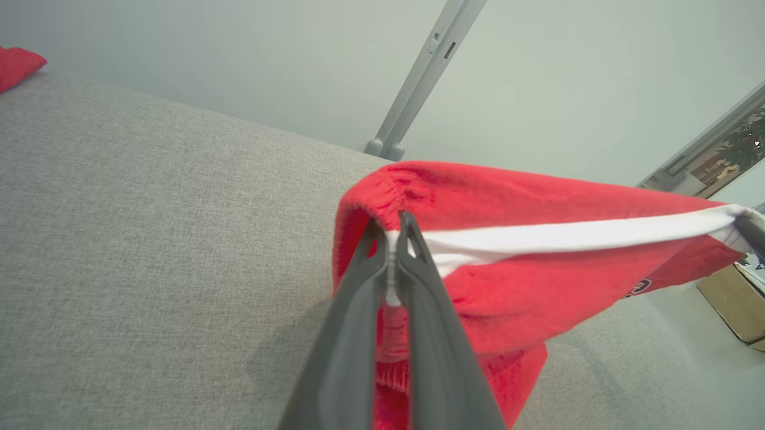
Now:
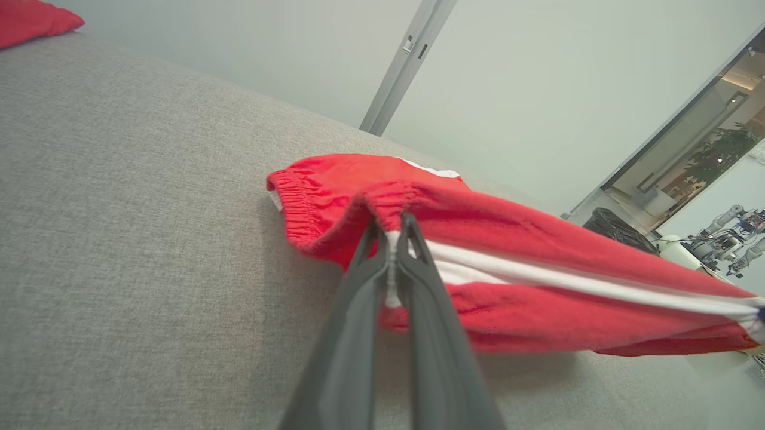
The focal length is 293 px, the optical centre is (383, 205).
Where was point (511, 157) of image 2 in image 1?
[542, 160]
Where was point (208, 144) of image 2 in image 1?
[195, 252]
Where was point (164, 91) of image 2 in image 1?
[141, 164]
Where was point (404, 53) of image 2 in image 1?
[429, 53]
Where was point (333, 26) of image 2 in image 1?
[347, 26]
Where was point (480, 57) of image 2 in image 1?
[516, 54]
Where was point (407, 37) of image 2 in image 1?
[433, 35]
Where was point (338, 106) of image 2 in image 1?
[353, 113]
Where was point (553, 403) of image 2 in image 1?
out of view
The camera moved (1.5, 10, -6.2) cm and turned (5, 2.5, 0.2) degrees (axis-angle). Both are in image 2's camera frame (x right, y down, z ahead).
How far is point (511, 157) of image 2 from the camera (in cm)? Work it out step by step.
In image 1: (542, 160)
Lens distortion: small
With the camera's turn undone = (542, 160) rotated by (-5, -2.5, -0.2) degrees = (524, 186)
Shift in y = 186 - 157 = 29 px
Pixels from centre = 186 - 205 = -19 px
Depth = (focal length * move down - pixels from centre * move ahead) / shift = (293 * 10 - (-19) * (-6.2)) / 29 = (2930 - 117.8) / 29 = 2812.2 / 29 = 97.0 cm
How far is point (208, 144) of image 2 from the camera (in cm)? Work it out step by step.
In image 1: (195, 252)
Lens distortion: small
With the camera's turn undone = (195, 252) rotated by (-5, -2.5, -0.2) degrees = (173, 281)
Shift in y = 281 - 144 = 137 px
Pixels from centre = 281 - 205 = 76 px
Depth = (focal length * move down - pixels from centre * move ahead) / shift = (293 * 10 - 76 * (-6.2)) / 137 = (2930 - (-471.2)) / 137 = 3401.2 / 137 = 24.8 cm
